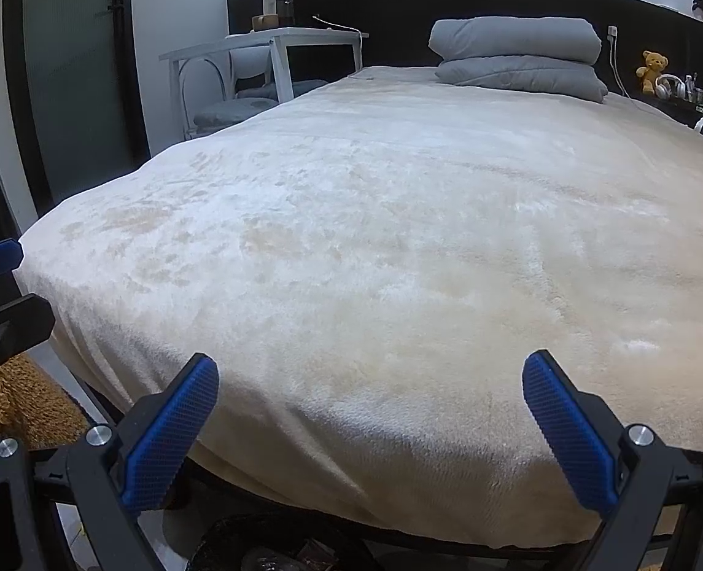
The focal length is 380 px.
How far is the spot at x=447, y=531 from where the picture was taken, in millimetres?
Estimated at 236 millimetres.

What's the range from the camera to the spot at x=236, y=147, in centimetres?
Approximately 52.0 centimetres.

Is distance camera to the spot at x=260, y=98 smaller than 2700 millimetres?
yes

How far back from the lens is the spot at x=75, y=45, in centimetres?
It's roughly 102.6 centimetres from the lens.

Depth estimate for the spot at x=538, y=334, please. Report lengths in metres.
About 0.213 metres.

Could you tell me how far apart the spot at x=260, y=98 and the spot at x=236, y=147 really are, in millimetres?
Roughly 1262 millimetres in a straight line.

